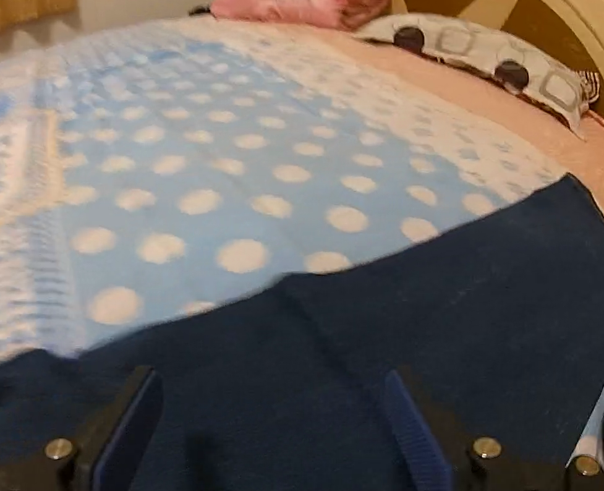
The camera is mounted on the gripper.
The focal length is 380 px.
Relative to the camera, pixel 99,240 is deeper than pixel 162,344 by 8 cm.
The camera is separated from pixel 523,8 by 83 cm.
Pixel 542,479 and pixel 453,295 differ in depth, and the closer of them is pixel 542,479.
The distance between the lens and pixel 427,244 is 27 cm.
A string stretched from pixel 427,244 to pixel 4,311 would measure 30 cm.
